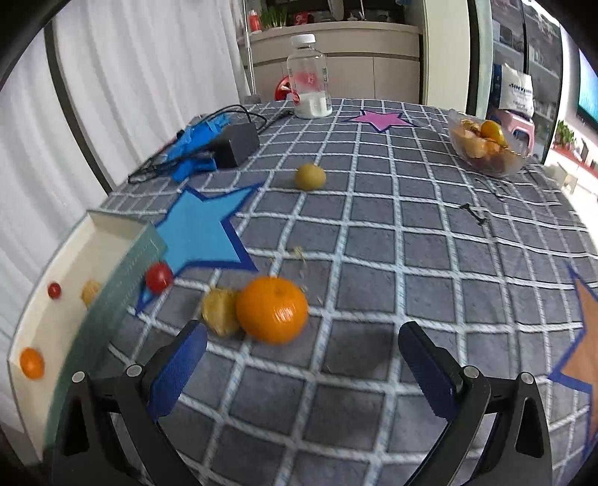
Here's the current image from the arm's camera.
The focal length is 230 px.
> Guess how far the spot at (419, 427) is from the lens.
The camera is 7.9 cm from the spot at (419, 427).
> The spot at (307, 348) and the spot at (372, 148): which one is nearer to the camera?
I'd say the spot at (307, 348).
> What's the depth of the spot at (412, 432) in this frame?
About 7.8 cm from the camera.
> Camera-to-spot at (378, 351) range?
11.0 cm from the camera.
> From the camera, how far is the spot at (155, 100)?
Approximately 57.2 cm.
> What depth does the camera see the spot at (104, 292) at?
It's 12.5 cm away.
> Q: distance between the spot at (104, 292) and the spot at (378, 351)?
My estimate is 19.0 cm.
